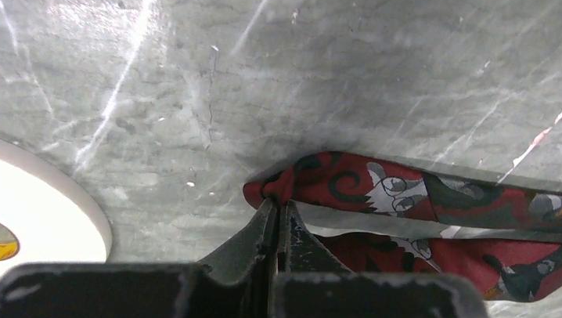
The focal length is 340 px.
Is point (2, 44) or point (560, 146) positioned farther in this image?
point (560, 146)

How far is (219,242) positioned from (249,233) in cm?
9.6

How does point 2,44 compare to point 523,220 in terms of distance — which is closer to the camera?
point 2,44

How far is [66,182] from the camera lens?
15.3 centimetres

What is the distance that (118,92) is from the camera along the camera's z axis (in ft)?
0.424

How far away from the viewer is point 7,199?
150 millimetres

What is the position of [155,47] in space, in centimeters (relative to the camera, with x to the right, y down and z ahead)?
(-4.3, -3.8, 11.9)

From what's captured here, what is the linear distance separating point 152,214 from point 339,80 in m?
0.114

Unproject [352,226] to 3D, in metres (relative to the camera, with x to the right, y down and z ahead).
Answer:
(0.040, 0.037, 0.184)

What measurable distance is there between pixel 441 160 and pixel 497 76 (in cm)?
4.4

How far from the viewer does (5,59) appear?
0.120 m

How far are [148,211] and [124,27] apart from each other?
93 millimetres

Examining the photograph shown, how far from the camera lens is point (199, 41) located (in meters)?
0.118

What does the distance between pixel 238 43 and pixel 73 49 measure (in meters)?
0.056

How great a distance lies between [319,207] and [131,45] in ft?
0.360

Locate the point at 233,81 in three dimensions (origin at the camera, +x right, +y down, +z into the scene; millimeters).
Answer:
(-17, -29, 128)

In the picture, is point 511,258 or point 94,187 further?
point 511,258

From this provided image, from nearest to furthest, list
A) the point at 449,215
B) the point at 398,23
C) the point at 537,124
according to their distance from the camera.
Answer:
1. the point at 398,23
2. the point at 537,124
3. the point at 449,215

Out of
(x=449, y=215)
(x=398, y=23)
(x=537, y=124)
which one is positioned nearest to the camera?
(x=398, y=23)

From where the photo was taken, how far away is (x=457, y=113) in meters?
0.140

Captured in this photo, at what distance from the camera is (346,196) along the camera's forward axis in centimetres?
16.1

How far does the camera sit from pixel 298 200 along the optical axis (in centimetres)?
16.5

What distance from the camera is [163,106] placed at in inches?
5.27
